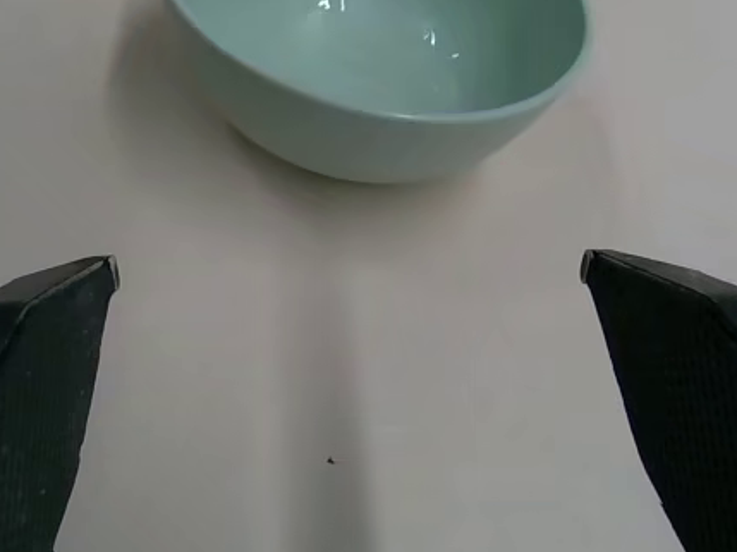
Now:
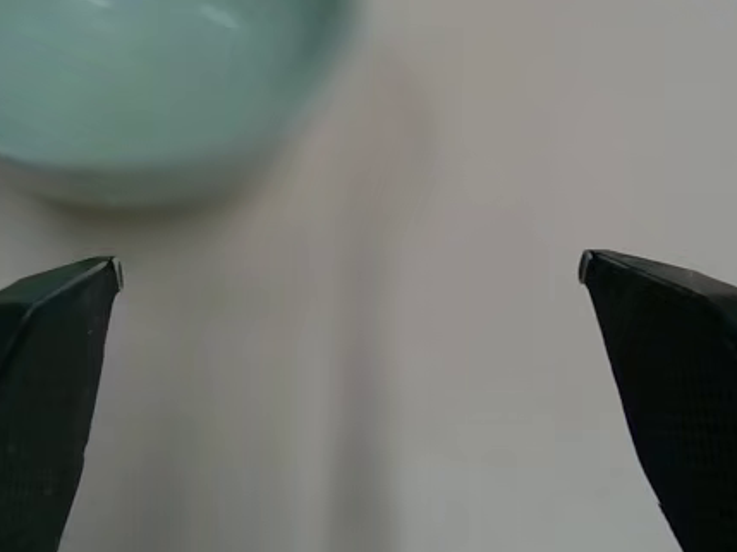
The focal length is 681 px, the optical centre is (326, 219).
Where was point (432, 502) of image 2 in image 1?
hidden
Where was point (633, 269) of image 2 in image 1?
on the gripper
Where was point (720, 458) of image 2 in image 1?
on the gripper
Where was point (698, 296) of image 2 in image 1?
on the gripper
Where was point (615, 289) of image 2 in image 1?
on the gripper
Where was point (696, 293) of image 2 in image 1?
on the gripper
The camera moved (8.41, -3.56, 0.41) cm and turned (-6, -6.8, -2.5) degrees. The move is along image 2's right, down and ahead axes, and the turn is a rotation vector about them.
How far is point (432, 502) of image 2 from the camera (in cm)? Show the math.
Same point in image 1: hidden, so can't triangulate
Estimated depth ≈ 17.8 cm
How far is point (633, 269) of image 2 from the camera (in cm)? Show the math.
Same point in image 1: it moves with the camera, so can't triangulate
Estimated depth ≈ 9.1 cm
